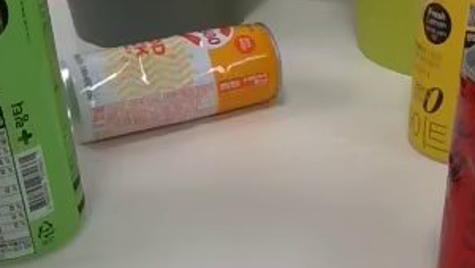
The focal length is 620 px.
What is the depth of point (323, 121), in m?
0.398
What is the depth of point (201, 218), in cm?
30.9
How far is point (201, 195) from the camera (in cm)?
32.6
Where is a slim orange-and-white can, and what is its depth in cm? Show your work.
Pixel: (190, 76)
Opposite edges: (165, 40), (182, 121)
Span in pixels = √((182 − 165)² + (121 − 40)²) = 83 px
Physical span ≈ 5.0 cm
Distance from the camera = focal length × physical span ÷ span in pixels = 620 × 5.0 ÷ 83 = 37.3 cm
